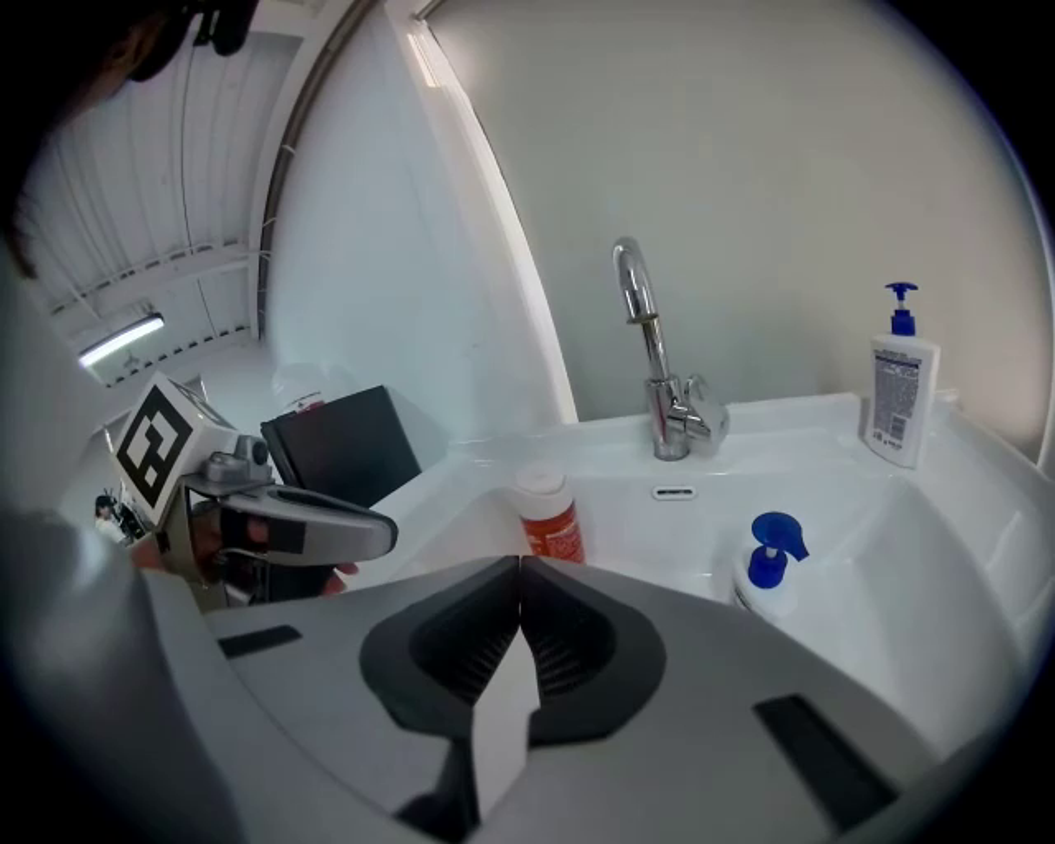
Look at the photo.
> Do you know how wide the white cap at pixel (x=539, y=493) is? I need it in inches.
2.0 inches
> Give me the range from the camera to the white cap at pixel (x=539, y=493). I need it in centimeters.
21.3 centimeters
